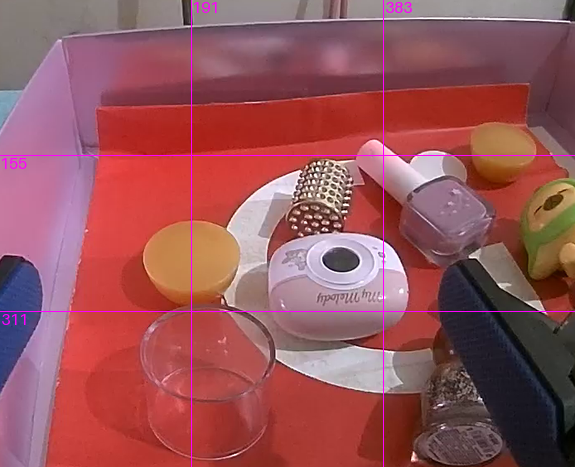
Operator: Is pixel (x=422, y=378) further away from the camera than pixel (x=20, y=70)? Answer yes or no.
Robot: No.
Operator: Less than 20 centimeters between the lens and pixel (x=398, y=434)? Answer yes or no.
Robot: Yes.
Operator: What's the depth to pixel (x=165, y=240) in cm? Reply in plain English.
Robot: Pixel (x=165, y=240) appears at a camera distance of 20.0 centimeters.
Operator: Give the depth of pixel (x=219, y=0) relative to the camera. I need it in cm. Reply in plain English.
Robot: Pixel (x=219, y=0) has a depth from the camera of 113.2 centimeters.
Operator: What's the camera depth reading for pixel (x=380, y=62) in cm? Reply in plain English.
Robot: Seen from the camera, pixel (x=380, y=62) lies at a depth of 26.5 centimeters.
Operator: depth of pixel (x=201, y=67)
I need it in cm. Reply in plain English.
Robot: The estimated depth of pixel (x=201, y=67) from the camera is 24.9 centimeters.
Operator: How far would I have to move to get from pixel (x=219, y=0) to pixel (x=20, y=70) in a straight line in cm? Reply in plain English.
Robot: The Euclidean distance from pixel (x=219, y=0) to pixel (x=20, y=70) measures 57.1 centimeters.
